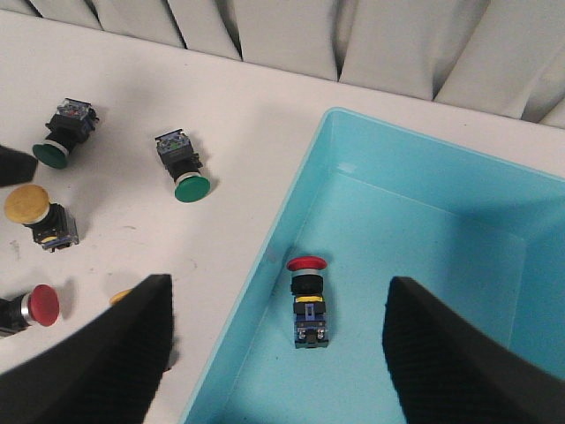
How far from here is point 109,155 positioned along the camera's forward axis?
506 mm

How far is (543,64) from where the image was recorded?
41.6 cm

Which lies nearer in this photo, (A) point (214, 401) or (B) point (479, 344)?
(B) point (479, 344)

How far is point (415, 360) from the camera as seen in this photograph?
3.76 inches

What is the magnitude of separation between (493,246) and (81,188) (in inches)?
17.38

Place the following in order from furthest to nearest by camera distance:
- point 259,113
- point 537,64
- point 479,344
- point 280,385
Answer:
point 259,113 → point 537,64 → point 280,385 → point 479,344

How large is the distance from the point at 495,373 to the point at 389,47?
1.436 ft

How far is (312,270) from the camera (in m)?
0.400

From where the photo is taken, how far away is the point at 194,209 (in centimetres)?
47.3

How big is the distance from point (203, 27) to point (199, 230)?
0.243 meters

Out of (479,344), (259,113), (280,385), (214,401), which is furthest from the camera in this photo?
(259,113)

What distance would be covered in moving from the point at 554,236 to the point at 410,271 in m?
0.129

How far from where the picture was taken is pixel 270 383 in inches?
15.39

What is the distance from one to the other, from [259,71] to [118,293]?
12.62 inches

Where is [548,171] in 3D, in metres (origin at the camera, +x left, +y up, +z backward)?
(-0.298, 0.033, -0.486)

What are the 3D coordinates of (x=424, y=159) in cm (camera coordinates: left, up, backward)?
(-13.4, 3.9, -40.3)

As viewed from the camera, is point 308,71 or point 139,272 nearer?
point 139,272

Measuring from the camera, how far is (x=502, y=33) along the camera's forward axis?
400 millimetres

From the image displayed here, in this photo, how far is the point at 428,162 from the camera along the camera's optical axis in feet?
1.322

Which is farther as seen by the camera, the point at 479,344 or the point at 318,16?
the point at 318,16

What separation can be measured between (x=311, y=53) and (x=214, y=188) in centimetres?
19.2

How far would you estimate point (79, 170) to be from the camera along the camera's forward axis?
1.633 ft

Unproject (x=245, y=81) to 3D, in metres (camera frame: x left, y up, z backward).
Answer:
(0.043, 0.152, -0.551)
